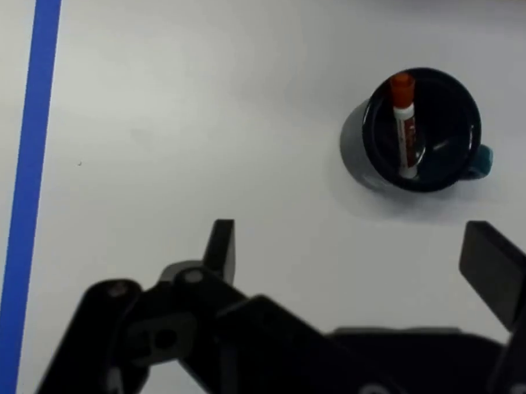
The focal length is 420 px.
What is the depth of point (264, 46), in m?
0.435
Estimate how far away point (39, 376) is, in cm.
40.6
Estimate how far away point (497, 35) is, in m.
0.456
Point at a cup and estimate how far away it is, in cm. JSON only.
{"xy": [452, 153], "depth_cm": 38.3}
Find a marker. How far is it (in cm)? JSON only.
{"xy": [400, 80], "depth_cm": 33.4}
